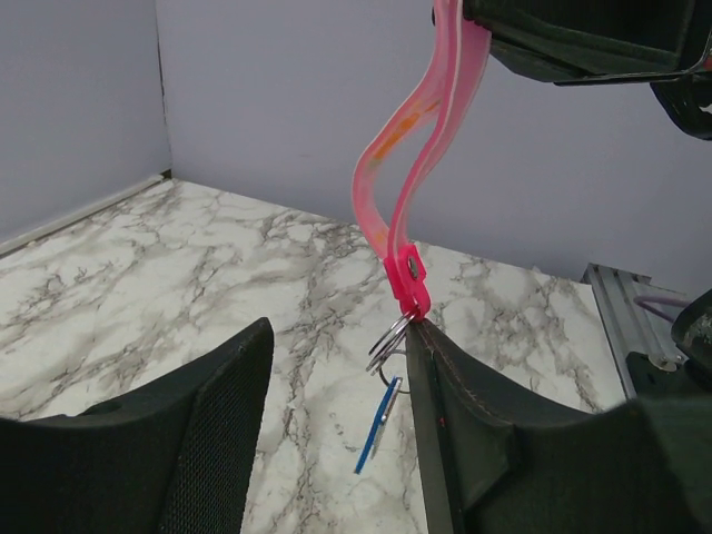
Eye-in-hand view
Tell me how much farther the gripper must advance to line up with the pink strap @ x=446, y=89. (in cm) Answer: 2.6
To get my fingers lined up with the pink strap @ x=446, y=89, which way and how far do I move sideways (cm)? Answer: right by 3.0
